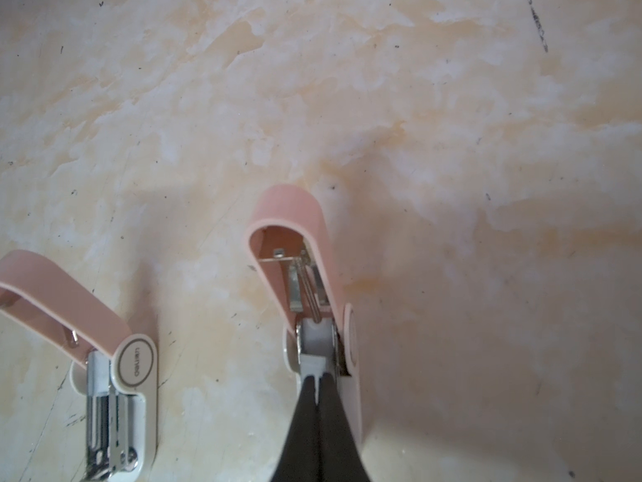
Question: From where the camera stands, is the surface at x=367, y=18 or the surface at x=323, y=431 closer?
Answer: surface at x=323, y=431

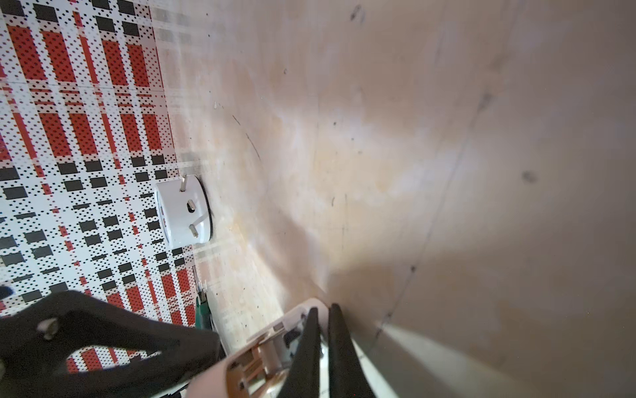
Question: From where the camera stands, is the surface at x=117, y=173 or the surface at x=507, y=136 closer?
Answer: surface at x=507, y=136

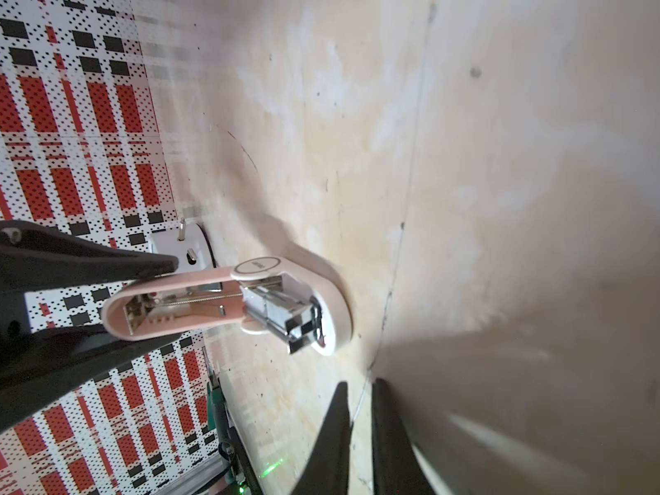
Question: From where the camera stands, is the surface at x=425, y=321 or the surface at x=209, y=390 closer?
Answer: surface at x=425, y=321

